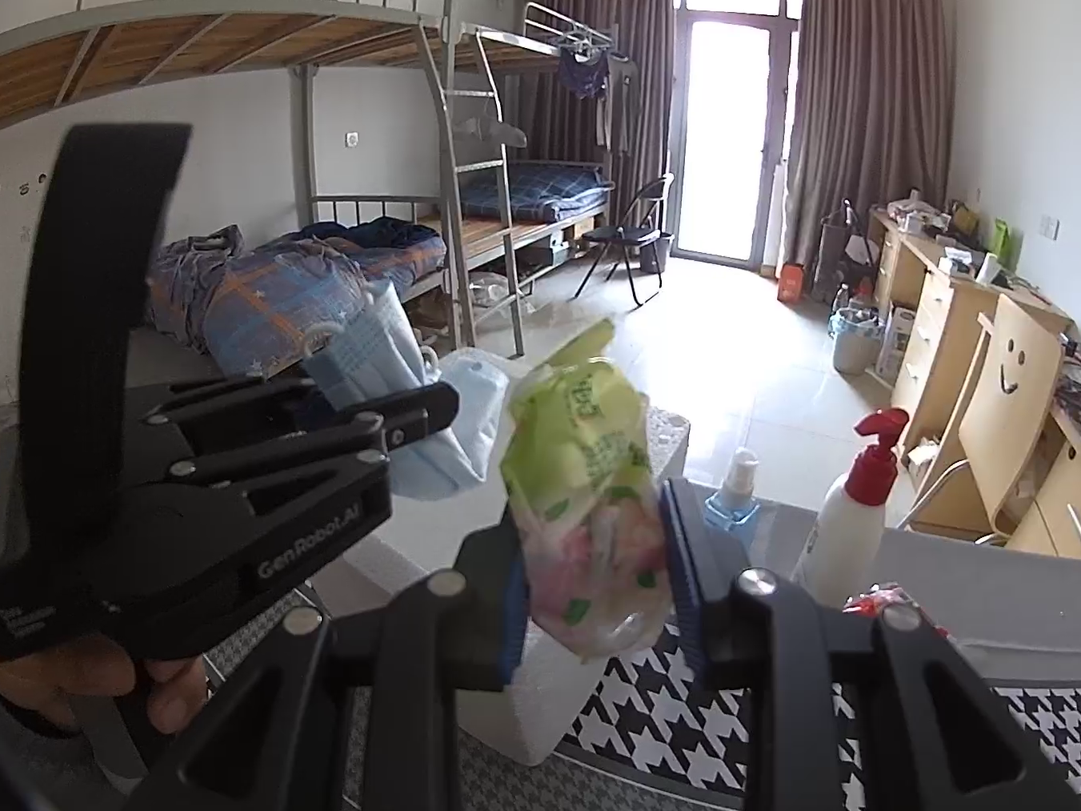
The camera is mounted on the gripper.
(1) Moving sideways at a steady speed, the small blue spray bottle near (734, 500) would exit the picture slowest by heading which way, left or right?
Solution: left
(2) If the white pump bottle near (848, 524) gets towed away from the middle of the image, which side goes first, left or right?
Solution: right
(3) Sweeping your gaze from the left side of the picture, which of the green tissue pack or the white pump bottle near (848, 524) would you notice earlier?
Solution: the green tissue pack
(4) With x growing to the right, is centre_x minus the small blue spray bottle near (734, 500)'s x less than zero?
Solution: yes
